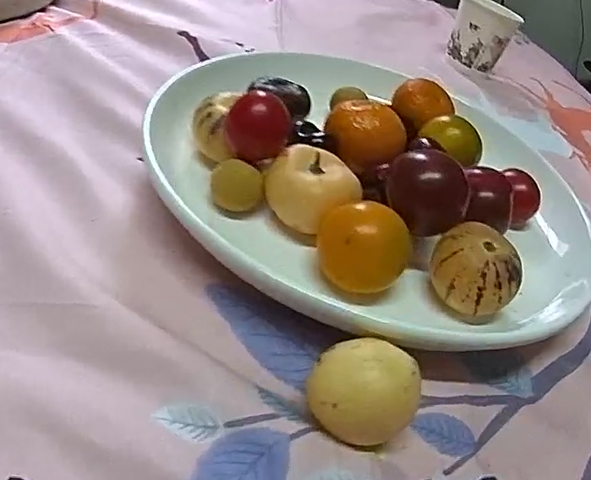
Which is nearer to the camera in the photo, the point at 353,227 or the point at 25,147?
the point at 353,227

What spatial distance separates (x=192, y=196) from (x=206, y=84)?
97 mm

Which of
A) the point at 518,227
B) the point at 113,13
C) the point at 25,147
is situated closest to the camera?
the point at 25,147

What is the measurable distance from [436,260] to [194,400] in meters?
0.119

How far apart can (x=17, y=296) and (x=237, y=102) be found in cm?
12.8

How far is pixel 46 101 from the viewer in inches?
12.28

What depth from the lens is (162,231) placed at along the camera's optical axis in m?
0.235

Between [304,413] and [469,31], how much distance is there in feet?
1.519

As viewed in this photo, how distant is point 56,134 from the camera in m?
0.283

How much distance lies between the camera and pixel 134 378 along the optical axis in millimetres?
173

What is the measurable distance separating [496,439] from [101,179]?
0.225 metres

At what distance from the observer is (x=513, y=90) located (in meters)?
0.510

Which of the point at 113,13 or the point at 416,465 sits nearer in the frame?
the point at 416,465

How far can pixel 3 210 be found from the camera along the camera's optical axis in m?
0.226

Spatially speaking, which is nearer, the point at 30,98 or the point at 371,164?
the point at 371,164

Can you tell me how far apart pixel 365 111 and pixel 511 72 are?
1.271ft

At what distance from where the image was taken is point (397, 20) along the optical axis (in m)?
0.608

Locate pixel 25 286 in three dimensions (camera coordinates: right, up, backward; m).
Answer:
(-0.111, -0.016, -0.194)

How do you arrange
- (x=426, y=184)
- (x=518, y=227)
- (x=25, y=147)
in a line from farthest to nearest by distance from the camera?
(x=518, y=227) → (x=25, y=147) → (x=426, y=184)

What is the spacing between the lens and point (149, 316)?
19.5 centimetres

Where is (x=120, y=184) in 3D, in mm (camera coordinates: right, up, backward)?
(-89, 31, -257)

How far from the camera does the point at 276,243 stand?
237 mm

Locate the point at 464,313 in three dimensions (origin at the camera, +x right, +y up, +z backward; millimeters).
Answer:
(75, -30, -219)
